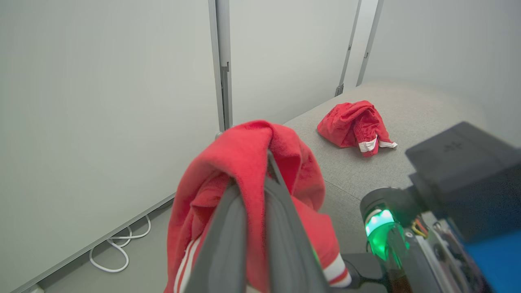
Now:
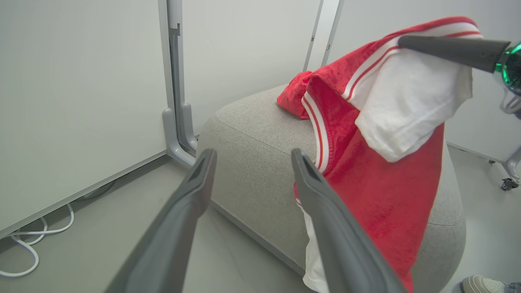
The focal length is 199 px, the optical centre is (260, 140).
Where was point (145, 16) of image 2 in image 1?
[202, 61]
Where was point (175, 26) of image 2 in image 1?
[225, 64]
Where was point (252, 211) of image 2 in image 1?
hidden
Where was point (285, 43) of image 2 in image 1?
[321, 58]
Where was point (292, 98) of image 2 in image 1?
[332, 130]
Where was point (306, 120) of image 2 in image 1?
[345, 149]
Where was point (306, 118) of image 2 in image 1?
[345, 147]
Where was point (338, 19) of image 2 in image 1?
[375, 27]
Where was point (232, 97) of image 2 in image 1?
[272, 114]
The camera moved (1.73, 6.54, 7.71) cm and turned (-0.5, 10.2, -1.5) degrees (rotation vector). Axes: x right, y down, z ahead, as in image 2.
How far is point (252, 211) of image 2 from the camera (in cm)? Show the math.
In image 1: hidden, so can't triangulate
Estimated depth: about 44.1 cm
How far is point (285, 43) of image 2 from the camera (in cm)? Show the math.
In image 1: (321, 58)
Lens distortion: small
Without the rotation = (321, 58) rotated by (0.5, -10.2, 1.5) degrees = (286, 60)
Shift in y = 60 - 43 = 17 px
Pixels from centre = 60 - 140 = -80 px
Depth = (focal length * move down - pixels from centre * move ahead) / shift = (199 * 6.54 - (-80) * 7.71) / 17 = (1301.46 - (-616.8)) / 17 = 1918.26 / 17 = 112.8 cm
